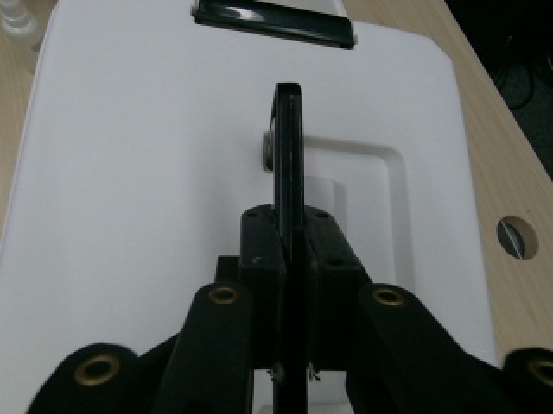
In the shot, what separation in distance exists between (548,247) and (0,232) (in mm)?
545

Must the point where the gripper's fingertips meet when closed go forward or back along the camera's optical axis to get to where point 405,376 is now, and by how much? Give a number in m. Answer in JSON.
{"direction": "back", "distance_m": 0.061}

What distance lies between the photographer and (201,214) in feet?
0.371

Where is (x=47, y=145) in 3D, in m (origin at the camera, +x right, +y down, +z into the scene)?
(-0.067, -0.018, 0.104)

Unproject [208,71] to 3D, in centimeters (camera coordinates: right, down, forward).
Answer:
(-2.5, -5.0, 13.7)

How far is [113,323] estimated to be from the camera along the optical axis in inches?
3.60

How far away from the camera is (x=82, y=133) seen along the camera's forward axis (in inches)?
4.33

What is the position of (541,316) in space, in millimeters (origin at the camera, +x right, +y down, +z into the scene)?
(265, 110, 397)

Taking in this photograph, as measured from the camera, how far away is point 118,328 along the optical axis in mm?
92

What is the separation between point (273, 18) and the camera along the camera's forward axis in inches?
5.72

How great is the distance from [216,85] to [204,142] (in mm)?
25

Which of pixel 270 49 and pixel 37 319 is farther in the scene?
pixel 270 49

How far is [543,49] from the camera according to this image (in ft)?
5.430

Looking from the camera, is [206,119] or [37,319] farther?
[206,119]

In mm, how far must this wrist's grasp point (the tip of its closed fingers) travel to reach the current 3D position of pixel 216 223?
18

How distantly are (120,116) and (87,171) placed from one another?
0.023 meters

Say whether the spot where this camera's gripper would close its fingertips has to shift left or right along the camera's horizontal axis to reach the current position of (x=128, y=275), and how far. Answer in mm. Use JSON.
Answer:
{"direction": "left", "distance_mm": 39}

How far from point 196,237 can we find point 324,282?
4.9cm

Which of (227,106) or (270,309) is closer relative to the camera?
(270,309)

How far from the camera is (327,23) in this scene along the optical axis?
15.6cm

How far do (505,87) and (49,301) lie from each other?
1854 millimetres

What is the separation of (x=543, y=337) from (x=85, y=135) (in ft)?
1.476

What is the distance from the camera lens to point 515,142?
1.561ft

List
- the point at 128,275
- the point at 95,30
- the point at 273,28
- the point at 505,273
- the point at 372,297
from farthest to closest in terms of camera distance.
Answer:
the point at 505,273 > the point at 273,28 > the point at 95,30 > the point at 128,275 > the point at 372,297

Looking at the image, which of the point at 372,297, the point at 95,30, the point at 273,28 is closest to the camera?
the point at 372,297

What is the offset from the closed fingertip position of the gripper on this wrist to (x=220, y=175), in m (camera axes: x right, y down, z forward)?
(-0.018, -0.017, 0.009)

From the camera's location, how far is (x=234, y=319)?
0.062m
